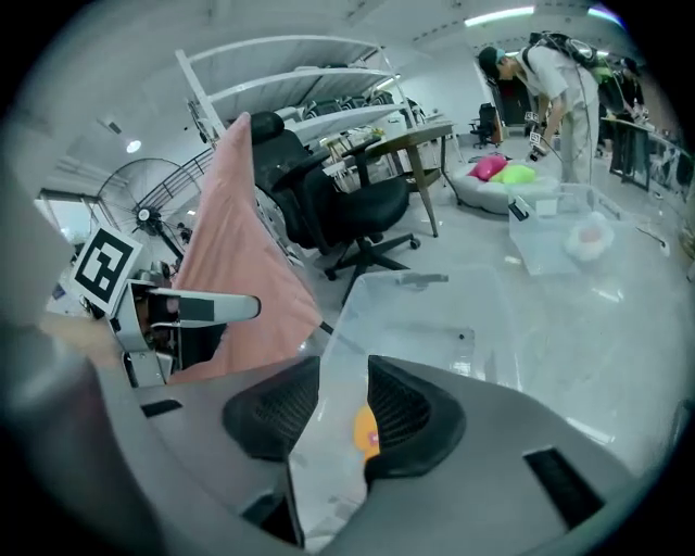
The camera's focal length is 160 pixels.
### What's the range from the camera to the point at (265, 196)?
Roughly 90 centimeters.

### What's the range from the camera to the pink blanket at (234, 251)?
Roughly 29 centimeters.

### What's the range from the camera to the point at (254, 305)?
Roughly 16 centimeters.

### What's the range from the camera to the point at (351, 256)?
Roughly 103 centimeters.

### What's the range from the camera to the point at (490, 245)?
Roughly 76 centimeters.

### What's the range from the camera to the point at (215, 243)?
Roughly 25 centimeters.

